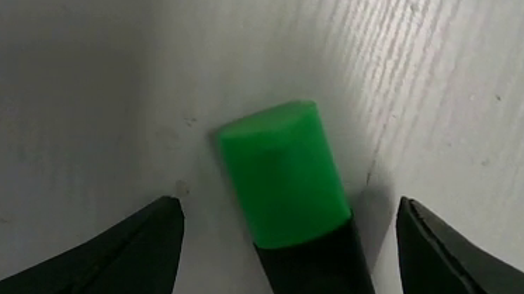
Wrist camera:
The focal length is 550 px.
Q1. from the fingertips, is the green-capped highlighter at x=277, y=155 under 0.04 meters away
Return a boolean.
A1. true

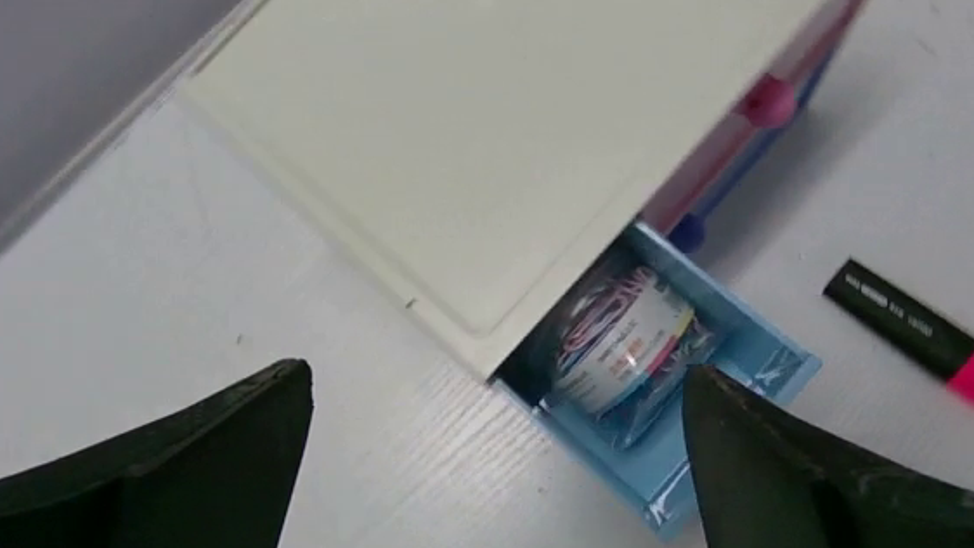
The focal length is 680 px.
Q2. from the fingertips, is the pink highlighter at x=971, y=368 under 0.2 meters away
Return a boolean.
A2. false

